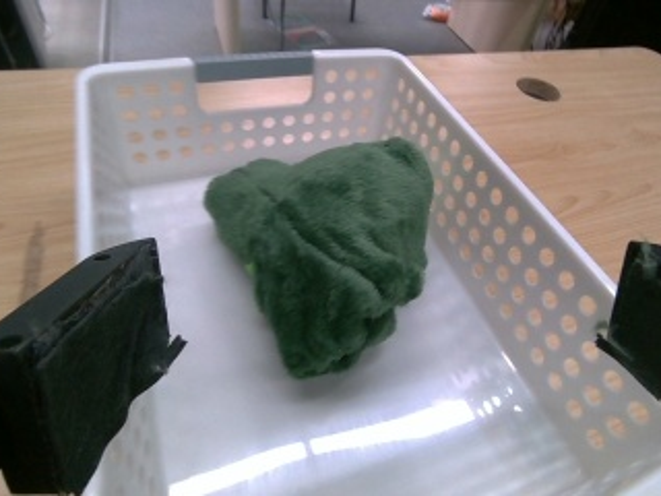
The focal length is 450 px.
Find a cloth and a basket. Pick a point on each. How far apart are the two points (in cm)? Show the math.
Cloth: at (337, 249), depth ≈ 19.7 cm
Basket: at (89, 156), depth ≈ 20.7 cm
Difference across the image ≈ 12.4 cm
Depth difference = 20.7 − 19.7 = 1.0 cm
Distance = √(difference across the image² + depth difference²) = √(12.4² + 1.0²) = 12.4 cm
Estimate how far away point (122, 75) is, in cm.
25.9
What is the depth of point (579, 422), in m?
0.22
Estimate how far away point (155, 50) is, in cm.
176.3
